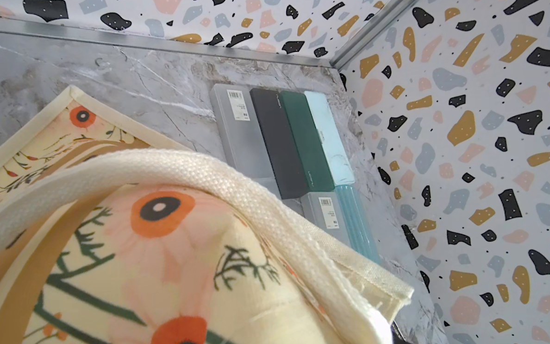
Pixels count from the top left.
How far off is the spot at <542, 151> from the spot at <352, 23>, in mm?
=> 427 mm
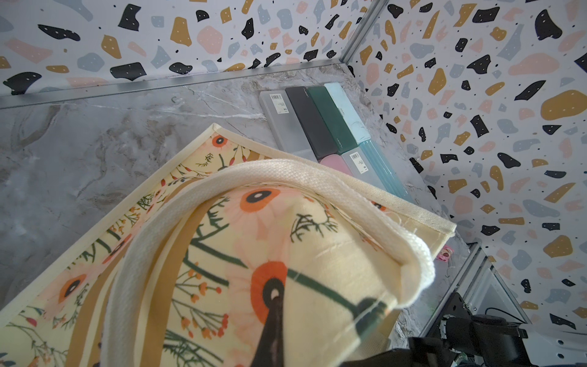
How far off is the spot at <491, 257> from the spot at <309, 62>, in mm?
=> 840 mm
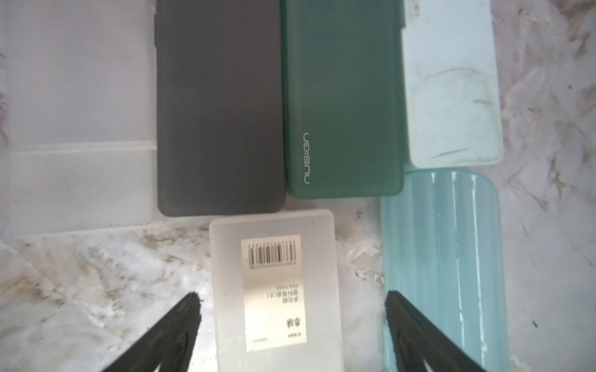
How far off is the ribbed aqua case seen at <441, 257> from the pale blue case seen at <452, 81>, in mm?
=> 102 mm
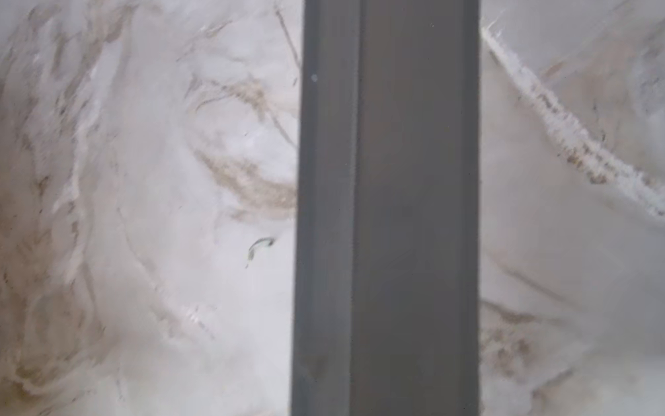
How far off is the spot at <200, 252> from the spot at <514, 295>, in mm?
=> 157 mm
